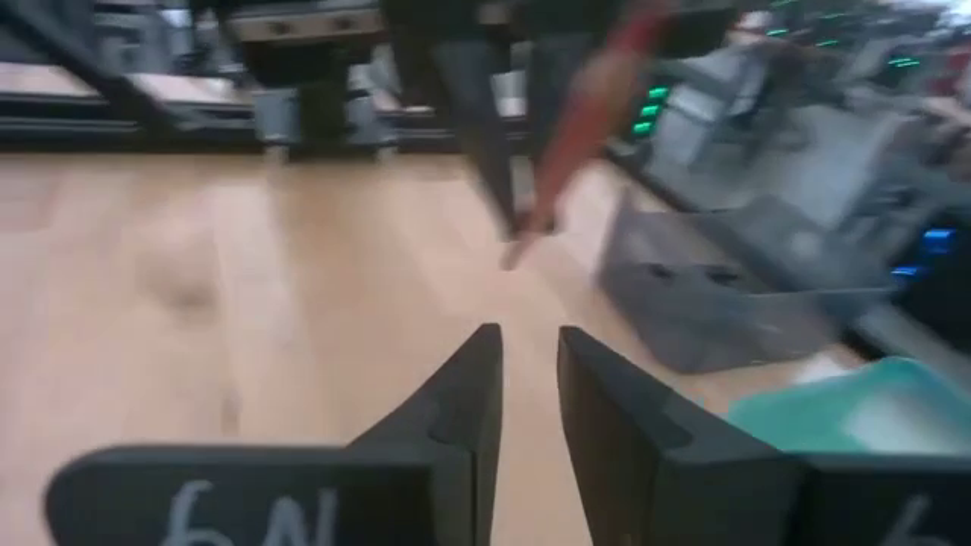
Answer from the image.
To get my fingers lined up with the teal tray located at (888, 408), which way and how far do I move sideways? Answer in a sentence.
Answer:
The sideways correction needed to align the end effector with the teal tray is 11.1 inches right.
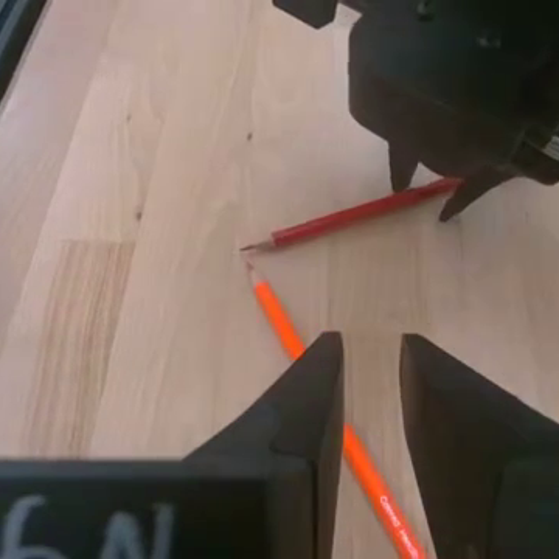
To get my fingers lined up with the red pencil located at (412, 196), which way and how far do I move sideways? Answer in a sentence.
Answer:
The sideways correction needed to align the end effector with the red pencil located at (412, 196) is 1.3 inches right.
